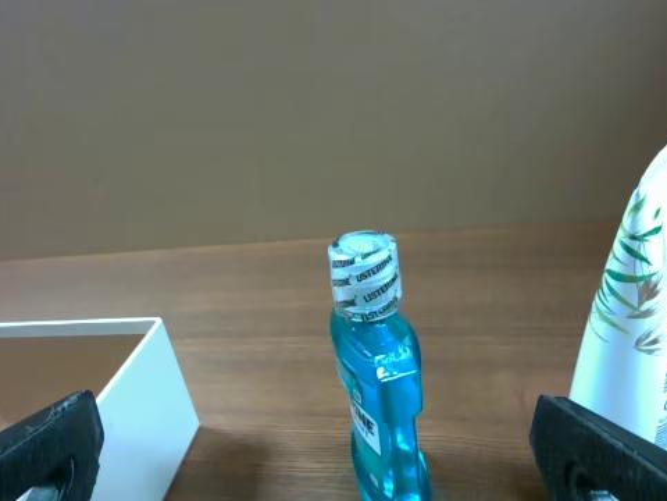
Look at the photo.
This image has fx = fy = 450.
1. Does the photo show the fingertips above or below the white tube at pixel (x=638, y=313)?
below
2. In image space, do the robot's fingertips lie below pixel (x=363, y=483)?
no
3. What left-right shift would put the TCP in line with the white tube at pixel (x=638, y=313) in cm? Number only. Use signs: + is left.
-11.1
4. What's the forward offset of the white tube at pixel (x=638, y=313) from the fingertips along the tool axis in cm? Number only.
6.6
